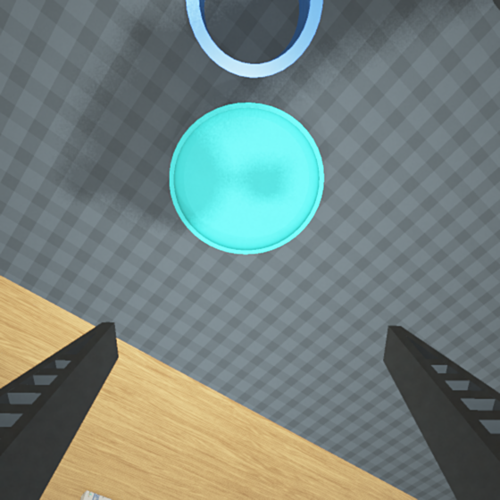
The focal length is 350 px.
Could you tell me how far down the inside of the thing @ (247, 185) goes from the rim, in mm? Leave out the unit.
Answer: 9
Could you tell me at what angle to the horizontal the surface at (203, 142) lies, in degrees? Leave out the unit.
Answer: 1
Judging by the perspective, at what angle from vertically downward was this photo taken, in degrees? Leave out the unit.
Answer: 27
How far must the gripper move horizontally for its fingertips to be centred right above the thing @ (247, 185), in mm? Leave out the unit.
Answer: 10
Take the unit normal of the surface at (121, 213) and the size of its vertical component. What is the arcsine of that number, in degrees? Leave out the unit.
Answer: 90
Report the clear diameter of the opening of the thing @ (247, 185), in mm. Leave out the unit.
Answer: 138
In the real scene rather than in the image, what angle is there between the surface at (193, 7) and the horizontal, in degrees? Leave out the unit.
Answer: 0
